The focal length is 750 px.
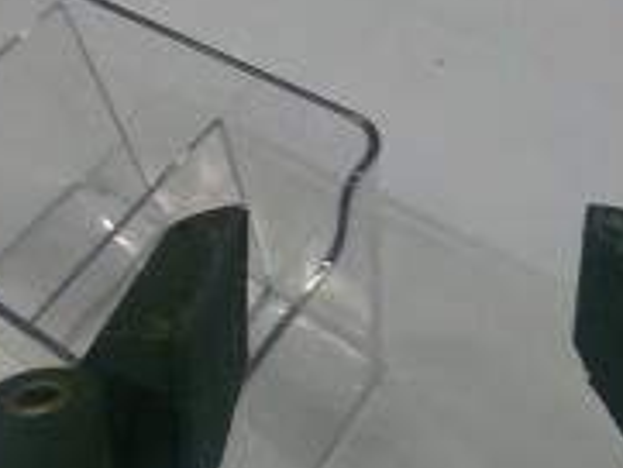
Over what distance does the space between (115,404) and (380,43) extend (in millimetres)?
235

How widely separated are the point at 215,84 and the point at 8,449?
106mm

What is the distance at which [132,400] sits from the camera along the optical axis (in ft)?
0.235

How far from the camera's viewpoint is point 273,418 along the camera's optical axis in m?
0.211

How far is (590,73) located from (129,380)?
23.9 centimetres

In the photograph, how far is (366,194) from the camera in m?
0.133

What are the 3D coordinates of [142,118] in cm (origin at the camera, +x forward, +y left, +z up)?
(18.6, 4.1, 2.8)

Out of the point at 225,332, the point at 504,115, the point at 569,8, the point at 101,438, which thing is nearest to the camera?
the point at 101,438

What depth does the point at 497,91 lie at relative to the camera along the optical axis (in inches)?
10.47

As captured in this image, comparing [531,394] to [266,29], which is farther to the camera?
[266,29]

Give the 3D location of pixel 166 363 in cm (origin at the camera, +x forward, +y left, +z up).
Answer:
(7.1, 1.3, -1.2)

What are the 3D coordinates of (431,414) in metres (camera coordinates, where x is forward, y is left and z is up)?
(0.207, -0.033, -0.050)

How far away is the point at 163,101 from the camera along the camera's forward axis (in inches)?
6.85

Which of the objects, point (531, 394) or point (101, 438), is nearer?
point (101, 438)

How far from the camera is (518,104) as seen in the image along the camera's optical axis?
262 mm

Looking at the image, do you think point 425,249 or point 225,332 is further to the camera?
point 425,249

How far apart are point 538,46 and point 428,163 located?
0.226 ft

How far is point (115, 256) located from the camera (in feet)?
0.803

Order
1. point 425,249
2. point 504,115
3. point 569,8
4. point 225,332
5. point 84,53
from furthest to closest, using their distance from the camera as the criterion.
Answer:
point 569,8 > point 504,115 > point 425,249 > point 84,53 > point 225,332

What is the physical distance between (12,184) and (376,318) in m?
0.138

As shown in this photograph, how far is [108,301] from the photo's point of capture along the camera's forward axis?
0.236 m

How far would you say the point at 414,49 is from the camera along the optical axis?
0.281m
